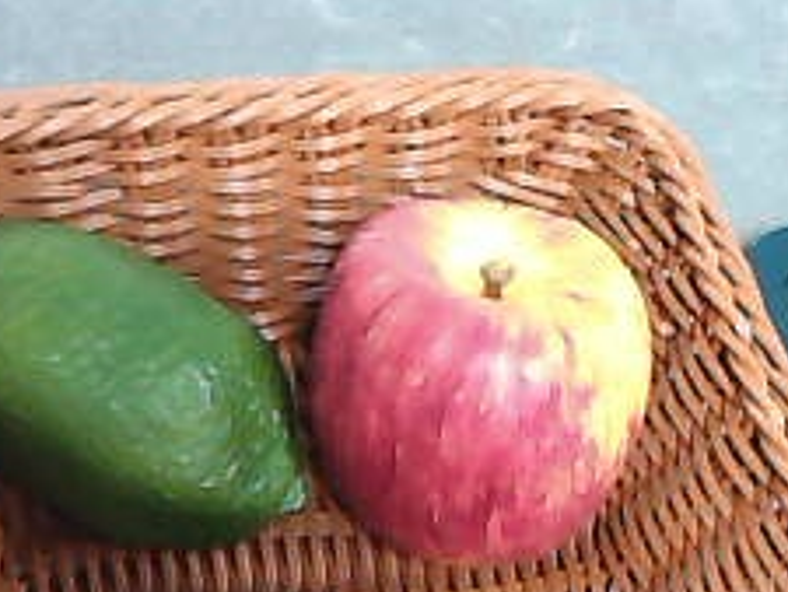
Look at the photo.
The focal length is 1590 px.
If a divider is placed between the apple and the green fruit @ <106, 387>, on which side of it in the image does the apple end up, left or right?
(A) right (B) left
A
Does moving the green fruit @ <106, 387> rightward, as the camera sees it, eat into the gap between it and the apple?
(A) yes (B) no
A
